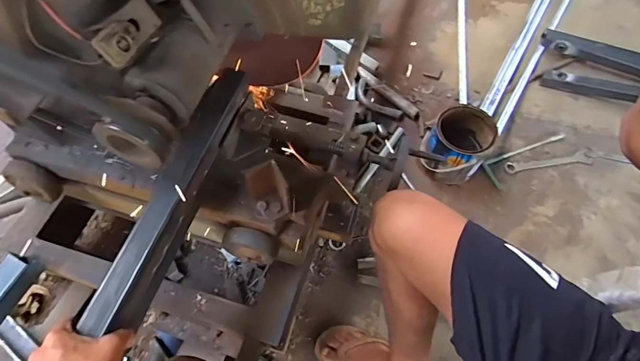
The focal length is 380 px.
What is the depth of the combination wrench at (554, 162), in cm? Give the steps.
Opposite edges: (503, 167), (590, 157)
Real size across the view ≈ 25.8 cm
Size in pixels = √((590 − 503)² + (167 − 157)²) = 88 px
Depth = focal length × real size ÷ size in pixels = 380 × 25.8 ÷ 88 = 111.4 cm
